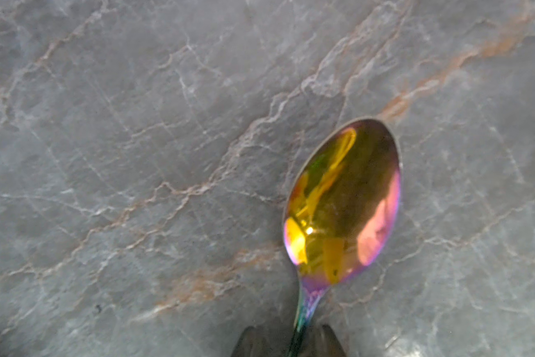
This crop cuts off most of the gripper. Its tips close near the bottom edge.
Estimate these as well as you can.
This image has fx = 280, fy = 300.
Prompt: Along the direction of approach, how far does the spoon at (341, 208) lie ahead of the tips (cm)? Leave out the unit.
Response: 0.9

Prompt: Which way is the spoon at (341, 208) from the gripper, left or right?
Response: right

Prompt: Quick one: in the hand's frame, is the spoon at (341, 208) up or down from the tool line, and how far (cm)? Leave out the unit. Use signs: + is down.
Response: -4.4

